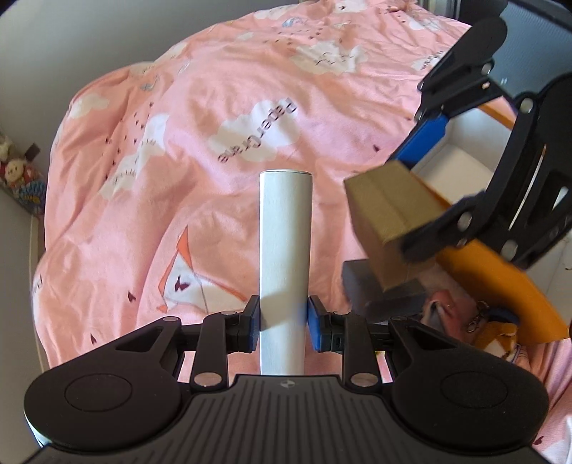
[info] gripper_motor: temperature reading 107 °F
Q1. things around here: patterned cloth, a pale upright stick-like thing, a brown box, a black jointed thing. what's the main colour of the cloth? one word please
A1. pink

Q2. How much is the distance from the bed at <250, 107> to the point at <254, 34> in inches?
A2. They're about 20.2 inches apart.

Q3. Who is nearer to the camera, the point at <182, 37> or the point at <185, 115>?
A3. Going with the point at <185, 115>.

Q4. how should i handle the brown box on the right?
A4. grip it gently by its flat sides and keep clear of the black jointed thing next to it.

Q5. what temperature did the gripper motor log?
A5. 107 °F

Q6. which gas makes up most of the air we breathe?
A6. nitrogen

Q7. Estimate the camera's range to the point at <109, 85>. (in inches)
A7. 23.4 inches from the camera.

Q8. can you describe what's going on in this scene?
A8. a black gripper is reaching over a rumpled, patterned cloth, with a tall pale object standing up between its jaws. off to the right there's a brown box, a black jointed thing and a cluttered orange-edged container.

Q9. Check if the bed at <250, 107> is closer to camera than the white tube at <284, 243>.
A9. no

